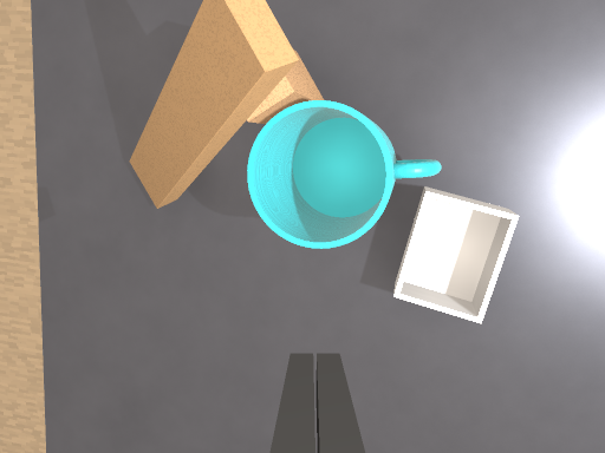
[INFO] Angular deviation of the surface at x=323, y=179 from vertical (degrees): 90
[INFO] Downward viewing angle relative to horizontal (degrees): 74
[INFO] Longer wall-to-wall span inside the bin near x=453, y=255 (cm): 7.7
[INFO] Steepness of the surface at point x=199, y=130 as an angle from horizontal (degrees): 44
